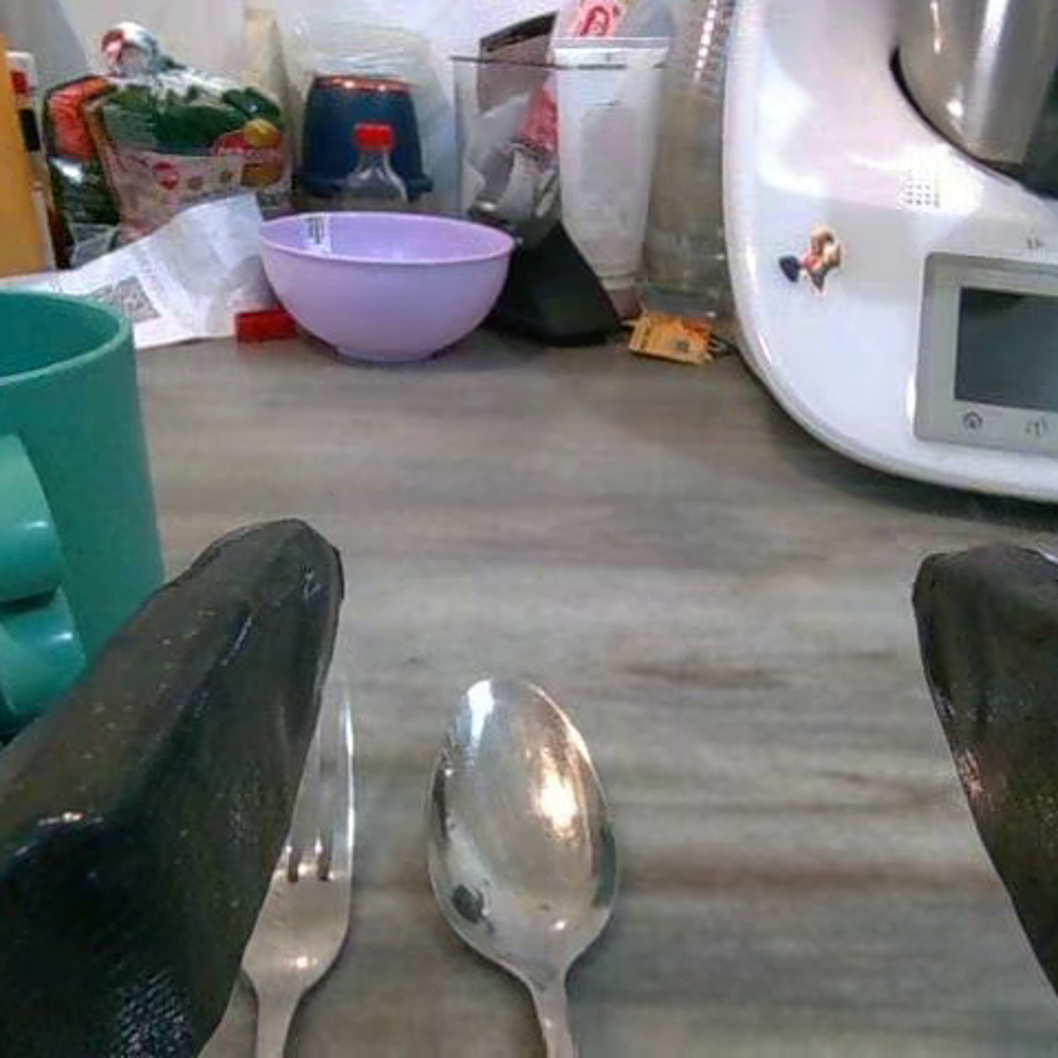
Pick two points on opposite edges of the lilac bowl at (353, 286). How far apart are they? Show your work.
Physical size ≈ 12.2 cm
Edge pixels: (274, 286), (501, 286)
Size in the image = 501 − 274 = 227 px
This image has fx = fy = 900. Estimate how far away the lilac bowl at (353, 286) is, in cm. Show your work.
Distance from the camera = focal length × physical size ÷ size in the image = 900 × 12.2 ÷ 227 = 48.4 cm
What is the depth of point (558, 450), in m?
0.409
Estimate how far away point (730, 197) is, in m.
0.408
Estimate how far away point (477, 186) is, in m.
0.600
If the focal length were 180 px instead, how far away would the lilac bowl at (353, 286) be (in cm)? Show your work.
Distance from the camera = focal length × physical size ÷ size in the image = 180 × 12.2 ÷ 227 = 9.7 cm
